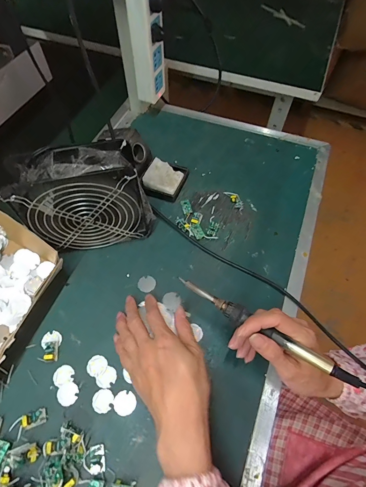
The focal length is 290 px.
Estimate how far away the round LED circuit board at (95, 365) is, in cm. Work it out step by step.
Edge pixels: (105, 357), (88, 374)
True size ≈ 2.9 cm
Size in the image = √((105 − 88)² + (374 − 357)²) = 24 px
Distance = focal length × true size ÷ size in the image = 290 × 2.9 ÷ 24 = 35.0 cm
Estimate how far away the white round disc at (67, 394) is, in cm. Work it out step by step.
Edge pixels: (67, 382), (67, 407)
True size ≈ 2.9 cm
Size in the image = 407 − 382 = 25 px
Distance = focal length × true size ÷ size in the image = 290 × 2.9 ÷ 25 = 33.6 cm
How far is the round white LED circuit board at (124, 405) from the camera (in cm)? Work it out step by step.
Edge pixels: (124, 390), (124, 416)
True size ≈ 3.1 cm
Size in the image = 416 − 390 = 26 px
Distance = focal length × true size ÷ size in the image = 290 × 3.1 ÷ 26 = 34.6 cm
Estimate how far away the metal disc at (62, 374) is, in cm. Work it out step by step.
Edge pixels: (52, 380), (74, 370)
True size ≈ 2.9 cm
Size in the image = √((74 − 52)² + (380 − 370)²) = 24 px
Distance = focal length × true size ÷ size in the image = 290 × 2.9 ÷ 24 = 35.0 cm
